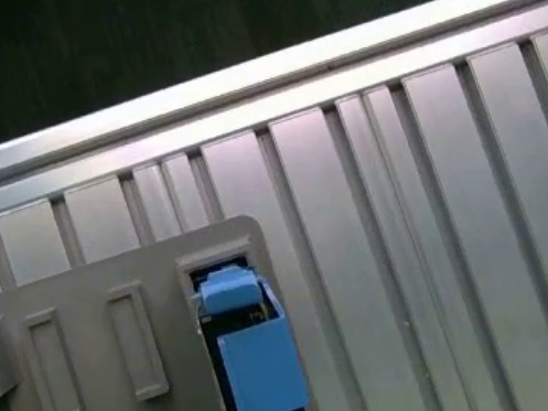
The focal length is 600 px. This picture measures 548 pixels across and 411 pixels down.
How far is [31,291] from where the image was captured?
1.021 ft

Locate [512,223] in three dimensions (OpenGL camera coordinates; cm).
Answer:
(13.3, -1.0, -34.8)

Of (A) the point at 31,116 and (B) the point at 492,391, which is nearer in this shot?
(B) the point at 492,391

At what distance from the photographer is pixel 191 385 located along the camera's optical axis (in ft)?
1.035

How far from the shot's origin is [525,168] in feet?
1.150

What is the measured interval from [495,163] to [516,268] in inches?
2.36

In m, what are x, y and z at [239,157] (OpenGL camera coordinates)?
(-0.019, 0.027, -0.334)

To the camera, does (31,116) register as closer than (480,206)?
No

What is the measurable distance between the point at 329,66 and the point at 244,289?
20.9 centimetres

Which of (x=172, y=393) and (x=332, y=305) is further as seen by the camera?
(x=332, y=305)

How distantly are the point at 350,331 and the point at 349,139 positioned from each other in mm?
106

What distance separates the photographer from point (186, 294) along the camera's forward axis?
31.0 cm

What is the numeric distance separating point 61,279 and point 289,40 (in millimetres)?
948

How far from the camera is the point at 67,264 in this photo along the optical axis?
32.0 centimetres

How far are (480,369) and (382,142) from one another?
13.7 cm

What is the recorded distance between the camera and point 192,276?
306 millimetres

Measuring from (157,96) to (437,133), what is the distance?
15.8 cm

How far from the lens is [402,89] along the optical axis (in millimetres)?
349

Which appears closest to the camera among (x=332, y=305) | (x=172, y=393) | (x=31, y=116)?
(x=172, y=393)

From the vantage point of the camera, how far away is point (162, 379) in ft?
1.000

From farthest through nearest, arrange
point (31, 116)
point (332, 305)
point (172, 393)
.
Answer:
point (31, 116), point (332, 305), point (172, 393)

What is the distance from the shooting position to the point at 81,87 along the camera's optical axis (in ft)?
3.688

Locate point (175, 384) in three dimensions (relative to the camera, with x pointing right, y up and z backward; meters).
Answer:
(-0.052, -0.094, -0.314)
